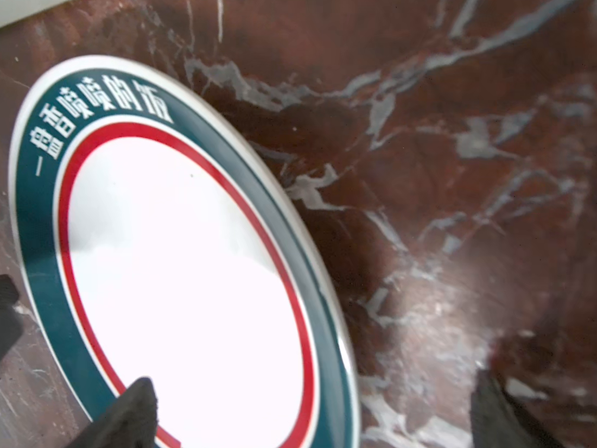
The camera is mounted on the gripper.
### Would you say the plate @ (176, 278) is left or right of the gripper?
left

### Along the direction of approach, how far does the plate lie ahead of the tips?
50 mm

